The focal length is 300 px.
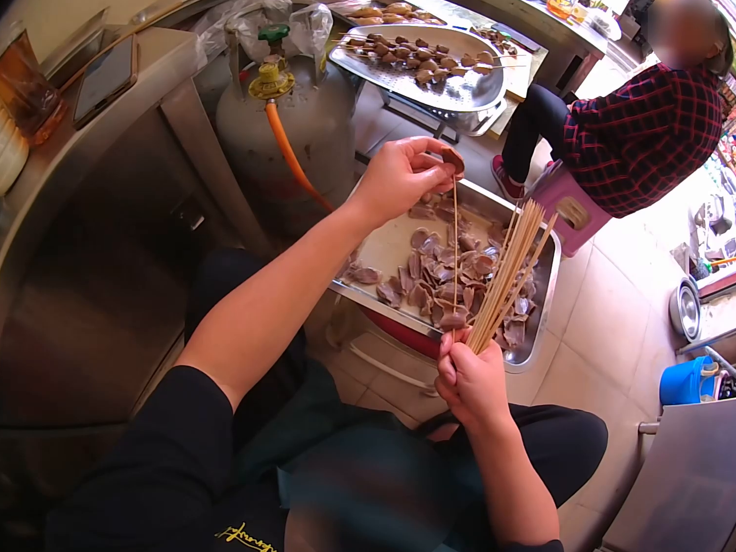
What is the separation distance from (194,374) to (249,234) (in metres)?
0.41

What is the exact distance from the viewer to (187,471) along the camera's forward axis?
0.559ft

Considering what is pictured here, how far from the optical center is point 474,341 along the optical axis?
324mm

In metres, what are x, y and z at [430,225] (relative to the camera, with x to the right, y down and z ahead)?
(0.101, -0.082, 0.481)

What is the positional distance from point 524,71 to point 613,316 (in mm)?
1081

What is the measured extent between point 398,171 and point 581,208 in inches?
31.70

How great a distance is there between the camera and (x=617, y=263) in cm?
111.2

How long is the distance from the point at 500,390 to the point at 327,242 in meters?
0.25

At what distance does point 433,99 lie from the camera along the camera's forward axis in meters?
0.48

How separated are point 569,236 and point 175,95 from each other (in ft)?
3.63

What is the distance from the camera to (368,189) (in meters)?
0.31

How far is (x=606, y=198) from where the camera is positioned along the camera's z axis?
0.60 m

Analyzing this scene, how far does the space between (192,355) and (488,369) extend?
0.32 m

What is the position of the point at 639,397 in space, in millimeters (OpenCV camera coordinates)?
(1236, 570, 863)

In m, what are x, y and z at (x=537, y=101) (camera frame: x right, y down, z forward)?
(0.543, -0.567, 0.736)

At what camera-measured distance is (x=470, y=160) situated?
1.14 m

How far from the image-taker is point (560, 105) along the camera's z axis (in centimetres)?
65.3

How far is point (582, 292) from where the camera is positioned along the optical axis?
1.01 m
